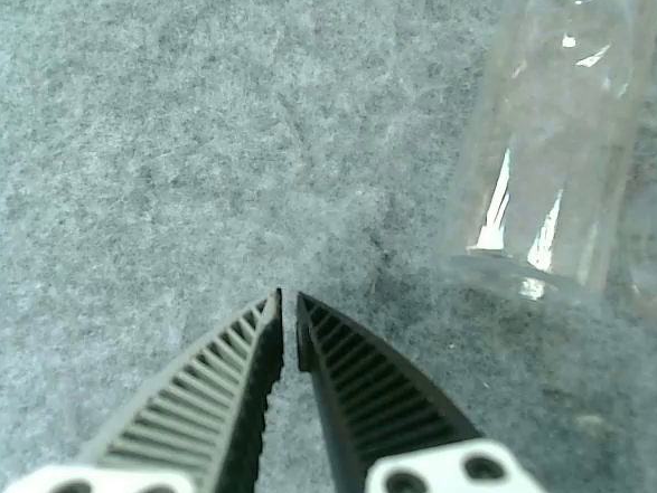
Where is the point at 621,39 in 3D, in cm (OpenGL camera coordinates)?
(9.0, 6.3, -15.4)

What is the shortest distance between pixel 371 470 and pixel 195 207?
98 millimetres

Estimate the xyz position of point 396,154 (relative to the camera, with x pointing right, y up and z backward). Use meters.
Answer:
(0.020, 0.027, -0.150)

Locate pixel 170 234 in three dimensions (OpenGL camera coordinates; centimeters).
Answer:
(-4.7, 0.4, -15.1)

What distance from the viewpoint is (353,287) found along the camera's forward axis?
14.4cm

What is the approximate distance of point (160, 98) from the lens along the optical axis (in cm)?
15.9

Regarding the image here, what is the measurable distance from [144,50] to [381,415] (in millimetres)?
136

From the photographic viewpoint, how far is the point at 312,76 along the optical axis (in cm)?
15.7

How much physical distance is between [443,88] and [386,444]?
0.358ft

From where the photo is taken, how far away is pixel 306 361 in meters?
0.12

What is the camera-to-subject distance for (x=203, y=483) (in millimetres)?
76

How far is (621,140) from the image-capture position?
0.480 feet

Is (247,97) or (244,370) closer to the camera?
(244,370)

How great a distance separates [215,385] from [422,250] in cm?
7.2

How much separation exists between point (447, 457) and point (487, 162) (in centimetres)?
9.6

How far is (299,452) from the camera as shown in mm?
137

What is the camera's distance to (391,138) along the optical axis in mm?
151

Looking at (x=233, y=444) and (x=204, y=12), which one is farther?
(x=204, y=12)

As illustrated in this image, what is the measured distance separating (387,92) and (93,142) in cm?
9.2

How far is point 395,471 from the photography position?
0.244 feet
